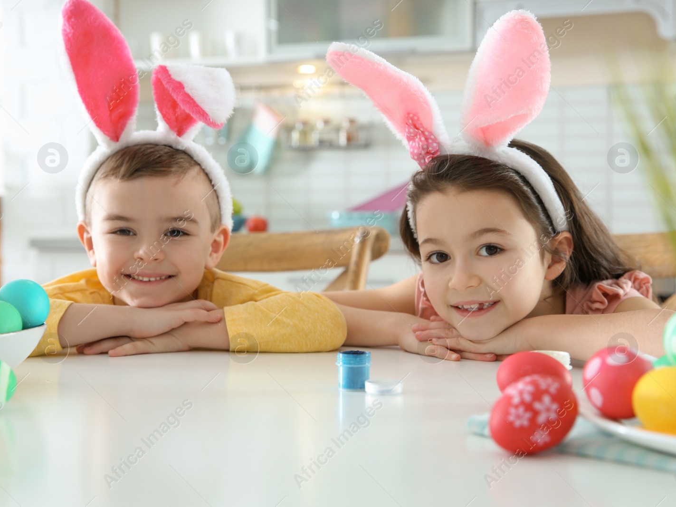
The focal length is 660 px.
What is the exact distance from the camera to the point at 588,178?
2.85 m

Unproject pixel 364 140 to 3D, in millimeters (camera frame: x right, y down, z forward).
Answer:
(127, -539, 3127)

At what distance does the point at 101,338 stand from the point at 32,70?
2.74 metres

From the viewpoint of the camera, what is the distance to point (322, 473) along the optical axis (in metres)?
0.43

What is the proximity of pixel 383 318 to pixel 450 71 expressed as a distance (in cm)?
220

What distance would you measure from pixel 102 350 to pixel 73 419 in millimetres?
444

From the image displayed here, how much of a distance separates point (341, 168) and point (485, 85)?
2.34 metres

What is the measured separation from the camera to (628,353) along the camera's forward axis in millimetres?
491

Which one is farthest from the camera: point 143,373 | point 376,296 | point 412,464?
point 376,296

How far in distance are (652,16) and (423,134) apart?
7.26 feet

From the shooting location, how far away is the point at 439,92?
10.0 feet

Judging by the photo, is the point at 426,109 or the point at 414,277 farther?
the point at 414,277

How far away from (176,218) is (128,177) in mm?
106

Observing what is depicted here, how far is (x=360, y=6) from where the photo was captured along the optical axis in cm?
292

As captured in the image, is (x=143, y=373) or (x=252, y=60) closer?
(x=143, y=373)

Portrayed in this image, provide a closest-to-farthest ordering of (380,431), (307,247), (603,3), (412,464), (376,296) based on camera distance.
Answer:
(412,464), (380,431), (376,296), (307,247), (603,3)

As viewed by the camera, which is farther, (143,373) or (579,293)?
(579,293)

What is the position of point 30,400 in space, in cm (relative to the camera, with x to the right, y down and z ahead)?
(-31, 15, 65)

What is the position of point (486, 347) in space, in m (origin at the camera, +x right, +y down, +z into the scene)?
(0.22, 0.14, 0.95)

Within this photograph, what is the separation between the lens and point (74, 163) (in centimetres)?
324

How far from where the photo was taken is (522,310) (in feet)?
3.25

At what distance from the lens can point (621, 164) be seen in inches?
112

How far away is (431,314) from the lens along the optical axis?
1237 mm
